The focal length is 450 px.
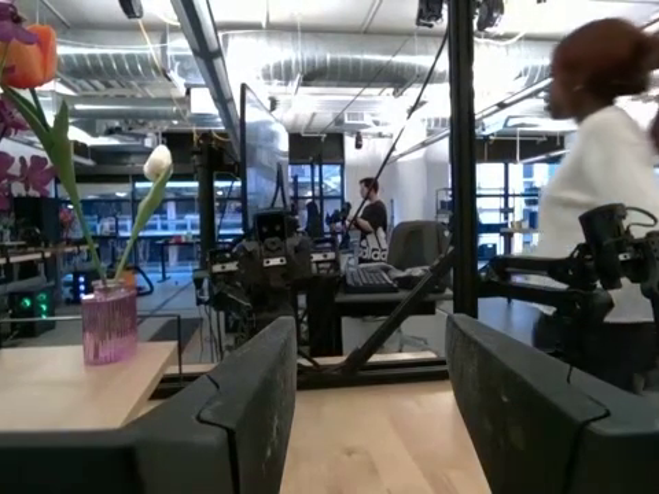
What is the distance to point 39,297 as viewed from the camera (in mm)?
4354

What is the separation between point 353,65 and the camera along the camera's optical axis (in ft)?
13.27

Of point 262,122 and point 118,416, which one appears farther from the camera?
point 262,122

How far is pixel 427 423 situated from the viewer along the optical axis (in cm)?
61.8

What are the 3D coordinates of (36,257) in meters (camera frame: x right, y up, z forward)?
(-2.982, -0.105, 4.471)

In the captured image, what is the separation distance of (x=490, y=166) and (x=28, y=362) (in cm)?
494.3

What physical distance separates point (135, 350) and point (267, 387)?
45.8 centimetres

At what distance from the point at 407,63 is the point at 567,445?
4366mm

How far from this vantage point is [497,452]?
81mm

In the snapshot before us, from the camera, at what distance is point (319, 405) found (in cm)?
69.4

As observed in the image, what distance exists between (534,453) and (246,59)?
423.9cm

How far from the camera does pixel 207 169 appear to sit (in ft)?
4.63

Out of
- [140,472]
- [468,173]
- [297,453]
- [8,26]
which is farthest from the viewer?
[468,173]

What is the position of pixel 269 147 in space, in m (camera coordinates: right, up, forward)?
(-0.202, 0.336, 1.506)

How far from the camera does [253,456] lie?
67mm

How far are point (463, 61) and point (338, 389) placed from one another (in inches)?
23.95

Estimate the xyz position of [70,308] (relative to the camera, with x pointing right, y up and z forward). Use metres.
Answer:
(-2.921, -0.690, 4.963)

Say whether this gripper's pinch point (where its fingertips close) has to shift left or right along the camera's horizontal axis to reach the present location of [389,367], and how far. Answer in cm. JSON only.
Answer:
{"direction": "right", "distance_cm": 10.1}

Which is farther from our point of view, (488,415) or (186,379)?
(186,379)

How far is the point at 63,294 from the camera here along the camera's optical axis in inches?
194.61

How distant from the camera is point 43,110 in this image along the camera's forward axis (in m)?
0.35

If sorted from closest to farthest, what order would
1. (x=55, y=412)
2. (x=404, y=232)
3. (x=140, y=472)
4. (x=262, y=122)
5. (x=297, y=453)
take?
(x=140, y=472) < (x=55, y=412) < (x=297, y=453) < (x=262, y=122) < (x=404, y=232)

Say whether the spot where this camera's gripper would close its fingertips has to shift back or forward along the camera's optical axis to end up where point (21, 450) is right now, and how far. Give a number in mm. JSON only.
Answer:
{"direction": "back", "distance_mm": 75}

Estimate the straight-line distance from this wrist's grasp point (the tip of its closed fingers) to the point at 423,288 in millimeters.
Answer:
708

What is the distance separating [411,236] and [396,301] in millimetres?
2287

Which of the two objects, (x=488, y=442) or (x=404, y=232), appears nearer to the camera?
(x=488, y=442)

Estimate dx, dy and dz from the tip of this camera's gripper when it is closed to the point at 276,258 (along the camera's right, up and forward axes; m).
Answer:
(-0.084, 0.004, 0.512)
